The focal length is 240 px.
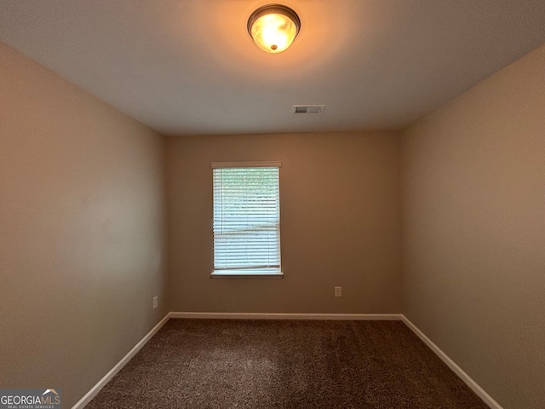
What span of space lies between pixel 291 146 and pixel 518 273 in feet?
7.80

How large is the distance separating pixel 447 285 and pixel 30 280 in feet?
10.5

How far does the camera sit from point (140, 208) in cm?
256

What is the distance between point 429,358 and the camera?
2270 mm

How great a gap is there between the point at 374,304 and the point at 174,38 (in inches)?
133

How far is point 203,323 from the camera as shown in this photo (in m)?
3.03

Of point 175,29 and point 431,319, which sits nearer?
point 175,29

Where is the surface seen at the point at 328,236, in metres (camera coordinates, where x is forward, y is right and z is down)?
(3.08, 0.73, 0.42)

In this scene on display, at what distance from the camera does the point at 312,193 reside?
10.1ft

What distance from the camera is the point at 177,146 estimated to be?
3172 millimetres

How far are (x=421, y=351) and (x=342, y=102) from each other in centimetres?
256

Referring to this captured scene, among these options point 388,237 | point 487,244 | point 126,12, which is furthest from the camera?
point 388,237

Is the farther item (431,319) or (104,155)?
(431,319)

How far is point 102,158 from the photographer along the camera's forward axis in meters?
2.01

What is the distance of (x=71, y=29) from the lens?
3.90ft

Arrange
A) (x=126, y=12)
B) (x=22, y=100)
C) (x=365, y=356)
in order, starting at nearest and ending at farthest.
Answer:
1. (x=126, y=12)
2. (x=22, y=100)
3. (x=365, y=356)

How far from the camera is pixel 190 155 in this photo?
316cm

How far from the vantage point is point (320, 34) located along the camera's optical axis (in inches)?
49.8

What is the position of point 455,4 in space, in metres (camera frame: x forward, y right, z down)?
(1.08, 0.84, -0.92)

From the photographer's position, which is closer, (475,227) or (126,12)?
(126,12)

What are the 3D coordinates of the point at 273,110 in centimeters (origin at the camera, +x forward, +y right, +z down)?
(231, 1, -92)

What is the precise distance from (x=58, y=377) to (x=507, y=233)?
3195mm

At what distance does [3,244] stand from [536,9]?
2959mm
